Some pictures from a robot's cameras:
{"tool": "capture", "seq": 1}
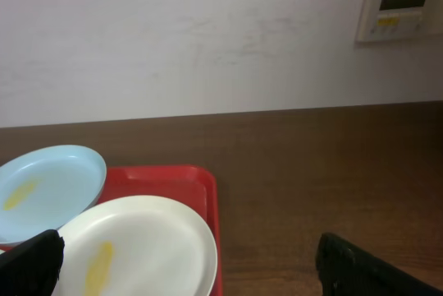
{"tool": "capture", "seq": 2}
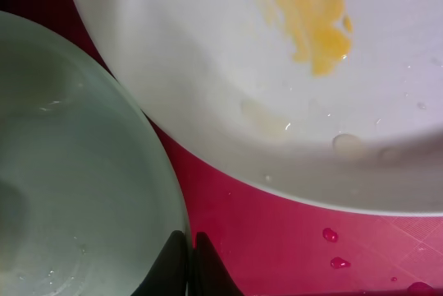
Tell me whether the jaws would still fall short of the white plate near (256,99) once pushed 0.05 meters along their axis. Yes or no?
No.
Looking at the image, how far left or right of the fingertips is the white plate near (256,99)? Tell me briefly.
Close to 0.024 meters right.
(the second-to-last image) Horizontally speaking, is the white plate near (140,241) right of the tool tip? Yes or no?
No.
